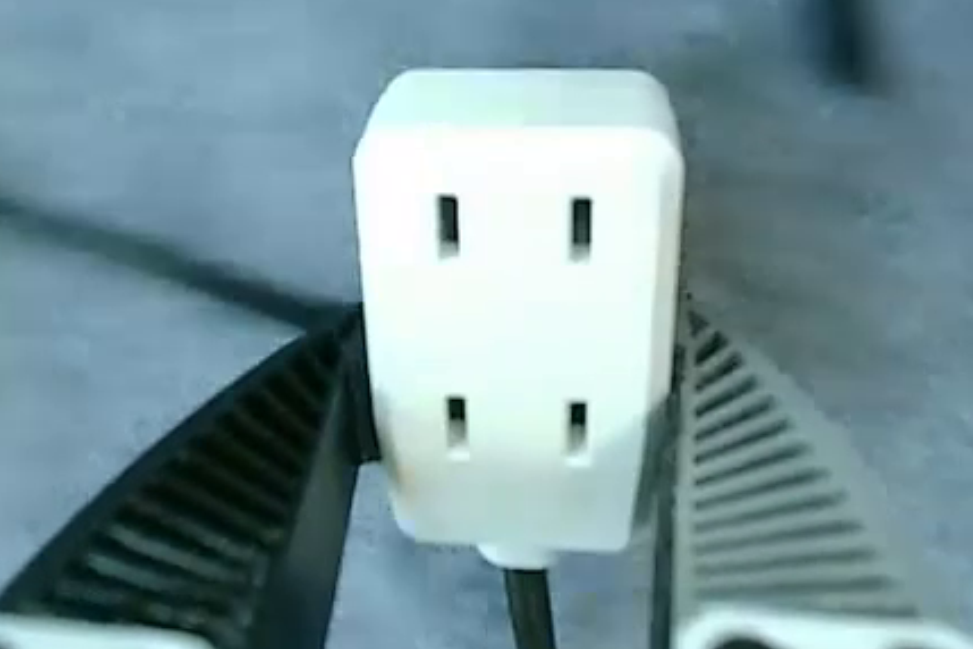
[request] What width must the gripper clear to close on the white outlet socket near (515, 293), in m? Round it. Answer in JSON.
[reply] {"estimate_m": 0.03}
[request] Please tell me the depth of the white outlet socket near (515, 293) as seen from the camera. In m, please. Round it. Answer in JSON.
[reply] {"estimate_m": 0.11}
